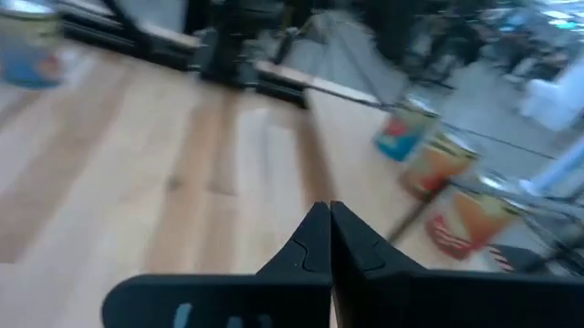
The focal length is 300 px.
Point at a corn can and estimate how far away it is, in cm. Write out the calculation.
Pixel: (411, 122)
Opposite edges: (385, 153), (424, 103)
Size in pixels = sqrt((424 - 385)^2 + (153 - 103)^2) = 63 px
Real size ≈ 10.0 cm
Depth = focal length * real size / size in pixels = 300 * 10.0 / 63 = 47.6 cm
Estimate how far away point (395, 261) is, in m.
0.06
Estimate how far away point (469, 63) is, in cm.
408.6
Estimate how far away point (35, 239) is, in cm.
25.1
